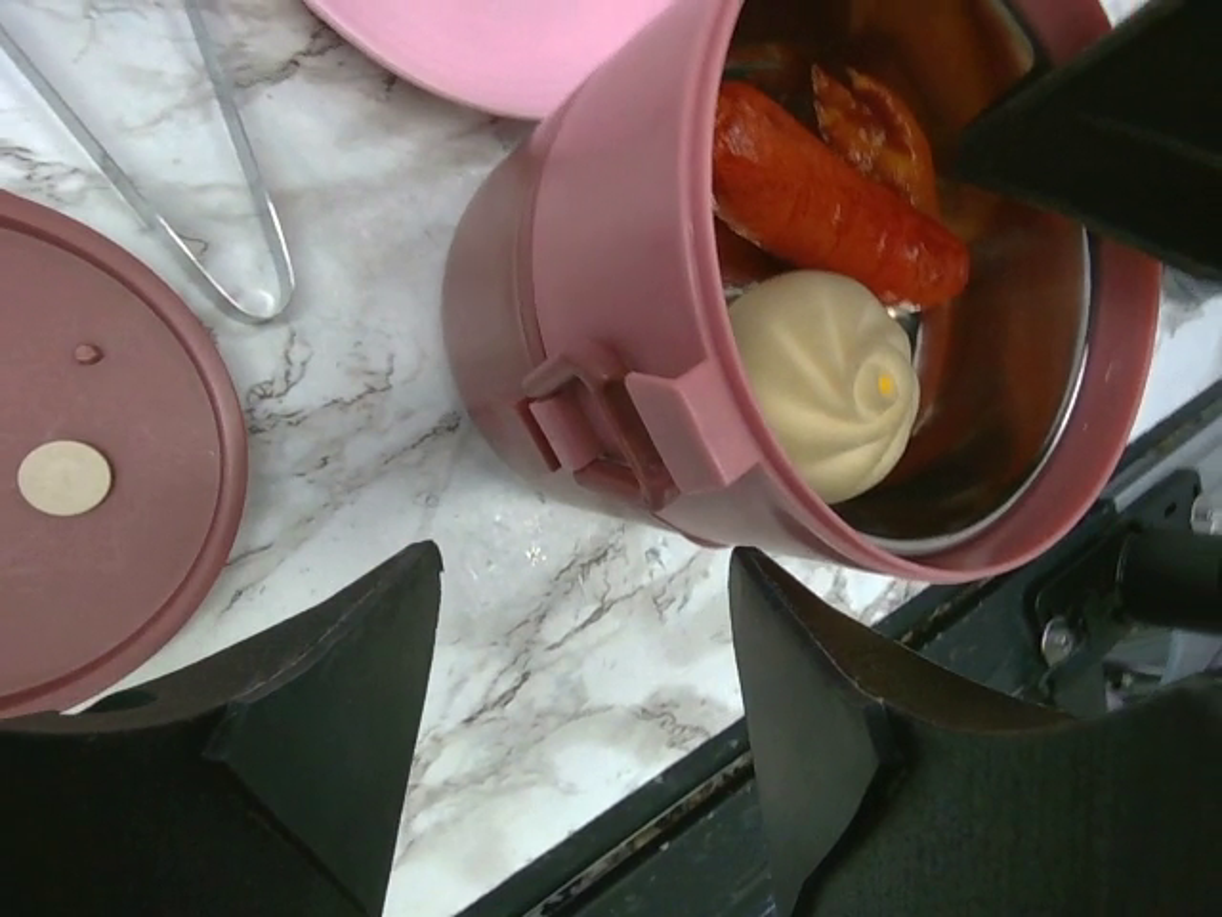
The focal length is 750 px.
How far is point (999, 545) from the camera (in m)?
0.175
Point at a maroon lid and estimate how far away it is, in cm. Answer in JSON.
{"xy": [111, 371], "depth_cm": 21.2}
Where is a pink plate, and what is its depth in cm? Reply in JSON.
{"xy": [510, 58], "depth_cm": 26.9}
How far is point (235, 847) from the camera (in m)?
0.069
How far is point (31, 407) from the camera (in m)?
0.204
